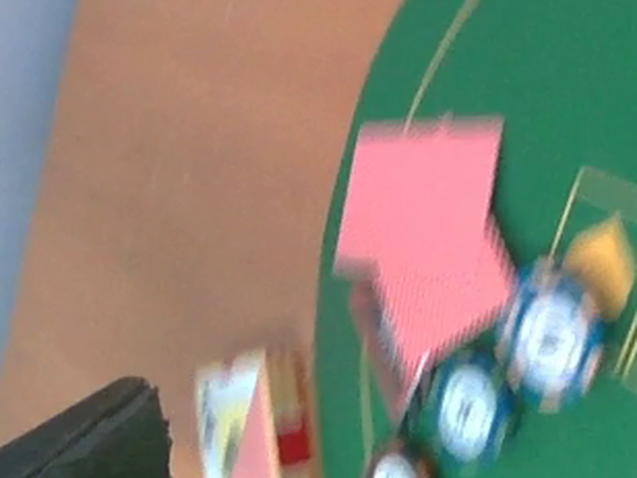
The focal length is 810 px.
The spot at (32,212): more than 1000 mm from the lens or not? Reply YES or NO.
NO
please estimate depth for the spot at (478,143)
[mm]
about 325 mm
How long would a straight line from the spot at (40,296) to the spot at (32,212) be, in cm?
about 10.4 cm
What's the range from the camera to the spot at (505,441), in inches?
about 12.1 in
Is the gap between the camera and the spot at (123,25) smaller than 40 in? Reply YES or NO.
YES
